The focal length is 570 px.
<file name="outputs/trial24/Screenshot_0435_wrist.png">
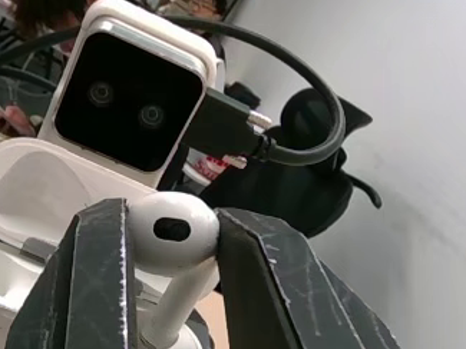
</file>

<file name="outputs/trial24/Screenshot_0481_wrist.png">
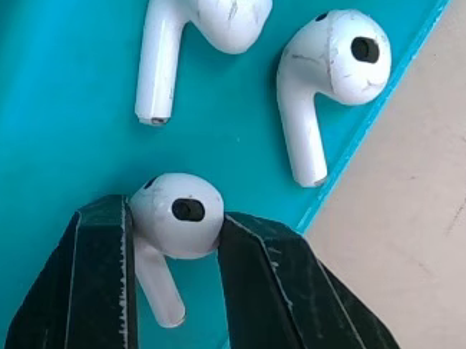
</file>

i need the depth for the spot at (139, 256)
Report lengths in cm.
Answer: 10.3cm
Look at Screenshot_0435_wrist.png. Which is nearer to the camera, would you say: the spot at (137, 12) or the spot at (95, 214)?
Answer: the spot at (95, 214)
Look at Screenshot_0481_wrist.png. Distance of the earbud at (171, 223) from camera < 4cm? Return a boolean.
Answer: false
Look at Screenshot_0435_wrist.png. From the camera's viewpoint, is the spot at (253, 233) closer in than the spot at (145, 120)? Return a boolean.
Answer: true
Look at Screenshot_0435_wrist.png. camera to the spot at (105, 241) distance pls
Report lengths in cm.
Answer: 7.7cm
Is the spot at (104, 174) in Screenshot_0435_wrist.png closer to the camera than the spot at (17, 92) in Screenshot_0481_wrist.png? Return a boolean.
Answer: false
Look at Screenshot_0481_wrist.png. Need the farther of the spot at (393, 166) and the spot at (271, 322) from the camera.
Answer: the spot at (393, 166)
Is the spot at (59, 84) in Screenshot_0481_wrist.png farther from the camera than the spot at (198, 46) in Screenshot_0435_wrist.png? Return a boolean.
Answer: false
